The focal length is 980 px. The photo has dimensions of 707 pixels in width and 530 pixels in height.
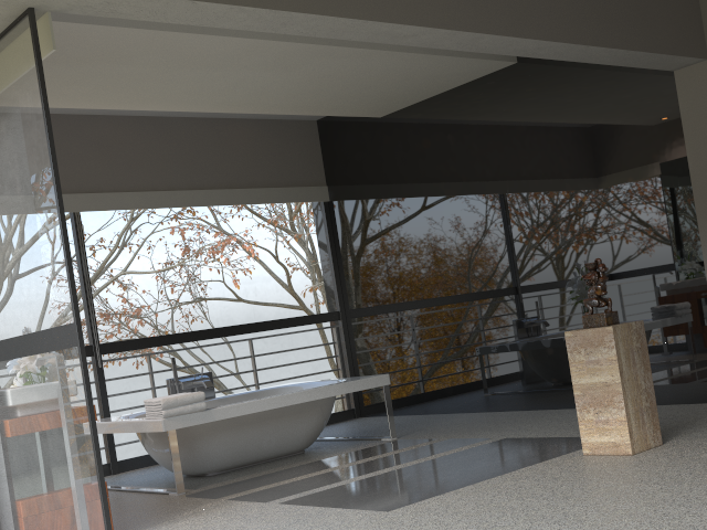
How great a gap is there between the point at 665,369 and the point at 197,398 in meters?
3.32

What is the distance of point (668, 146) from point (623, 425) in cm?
250

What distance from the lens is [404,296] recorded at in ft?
29.7

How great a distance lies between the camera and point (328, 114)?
8687 millimetres

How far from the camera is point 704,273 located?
6.68m

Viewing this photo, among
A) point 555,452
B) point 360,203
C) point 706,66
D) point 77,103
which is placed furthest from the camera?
point 360,203

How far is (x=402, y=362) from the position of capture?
915cm

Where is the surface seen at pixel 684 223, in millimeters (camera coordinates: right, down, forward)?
(2305, -288, 6773)

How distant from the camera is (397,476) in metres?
5.67

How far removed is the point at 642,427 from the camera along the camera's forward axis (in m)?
5.21

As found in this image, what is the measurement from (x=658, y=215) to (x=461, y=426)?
221 centimetres

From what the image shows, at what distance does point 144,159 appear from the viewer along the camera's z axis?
862 centimetres

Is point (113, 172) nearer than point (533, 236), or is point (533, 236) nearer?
point (533, 236)

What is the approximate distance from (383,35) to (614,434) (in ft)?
7.94

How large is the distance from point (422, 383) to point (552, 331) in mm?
1649

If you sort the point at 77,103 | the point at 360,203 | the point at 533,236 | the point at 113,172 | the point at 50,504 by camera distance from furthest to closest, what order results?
the point at 360,203
the point at 113,172
the point at 533,236
the point at 77,103
the point at 50,504

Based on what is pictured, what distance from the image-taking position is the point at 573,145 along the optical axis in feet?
24.5

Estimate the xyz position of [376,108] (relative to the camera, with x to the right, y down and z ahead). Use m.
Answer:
(0.20, -1.38, 8.75)

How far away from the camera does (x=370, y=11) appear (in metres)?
4.67

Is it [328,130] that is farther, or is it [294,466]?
[328,130]

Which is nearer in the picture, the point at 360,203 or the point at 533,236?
the point at 533,236

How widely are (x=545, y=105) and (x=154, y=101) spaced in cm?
298

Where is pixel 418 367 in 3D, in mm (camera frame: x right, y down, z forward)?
(597, 944, 8993)
